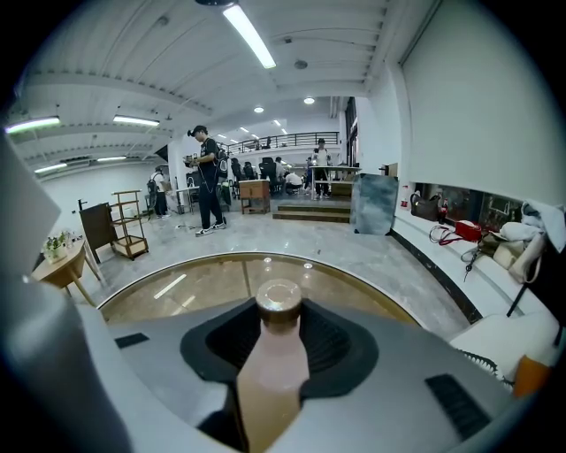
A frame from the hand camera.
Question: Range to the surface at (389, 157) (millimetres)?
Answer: 1517 millimetres.

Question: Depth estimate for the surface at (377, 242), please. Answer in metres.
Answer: 1.396 metres.

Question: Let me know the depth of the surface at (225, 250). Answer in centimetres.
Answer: 133.8 centimetres.

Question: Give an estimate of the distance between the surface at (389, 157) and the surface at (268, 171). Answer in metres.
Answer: 2.786 metres.

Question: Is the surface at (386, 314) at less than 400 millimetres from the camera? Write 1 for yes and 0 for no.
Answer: 1

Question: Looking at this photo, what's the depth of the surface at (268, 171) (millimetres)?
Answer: 3418 millimetres.

